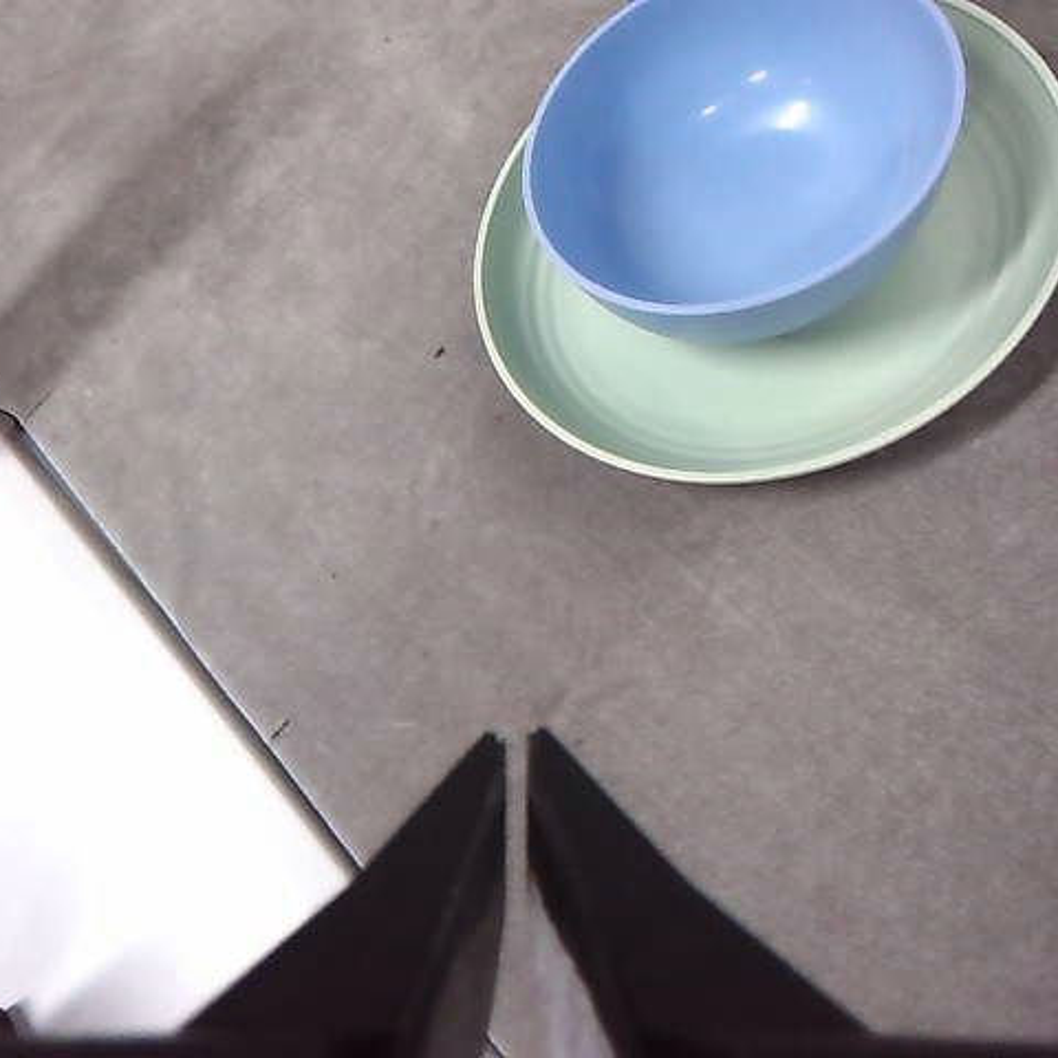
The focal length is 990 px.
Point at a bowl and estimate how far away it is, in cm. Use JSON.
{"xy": [737, 159], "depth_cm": 36.2}
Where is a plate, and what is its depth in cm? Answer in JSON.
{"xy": [790, 406], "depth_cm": 33.0}
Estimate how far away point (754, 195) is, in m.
0.357
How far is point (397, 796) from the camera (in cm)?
33.8
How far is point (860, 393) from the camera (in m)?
0.321
